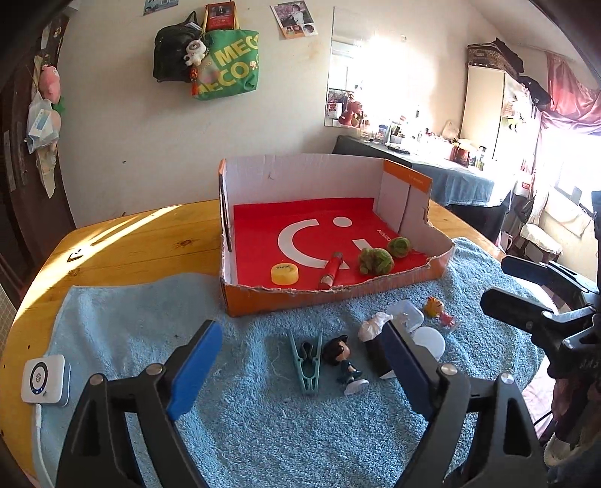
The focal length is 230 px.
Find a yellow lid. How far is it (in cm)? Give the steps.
Location: (284, 273)
Edges: (271, 274), (298, 274)
Size in pixels = 298 - 271 = 27 px
Physical size: about 2.9 cm
Distance from the camera = focal length * physical size / size in pixels = 230 * 2.9 / 27 = 24.7 cm
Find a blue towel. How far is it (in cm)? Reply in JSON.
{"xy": [249, 431], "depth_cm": 13.0}
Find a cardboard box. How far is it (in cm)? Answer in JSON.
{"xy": [399, 190], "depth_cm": 34.3}
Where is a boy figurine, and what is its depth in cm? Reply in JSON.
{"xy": [337, 353], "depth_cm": 17.3}
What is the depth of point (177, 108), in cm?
88.9
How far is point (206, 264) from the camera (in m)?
0.28
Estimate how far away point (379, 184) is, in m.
0.39
